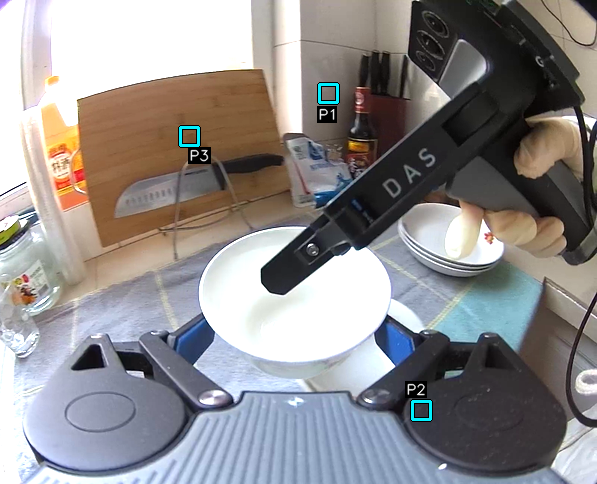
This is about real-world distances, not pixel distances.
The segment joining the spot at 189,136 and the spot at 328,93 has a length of 36 cm.
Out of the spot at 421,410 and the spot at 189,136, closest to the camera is the spot at 421,410.
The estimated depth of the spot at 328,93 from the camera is 58 cm.
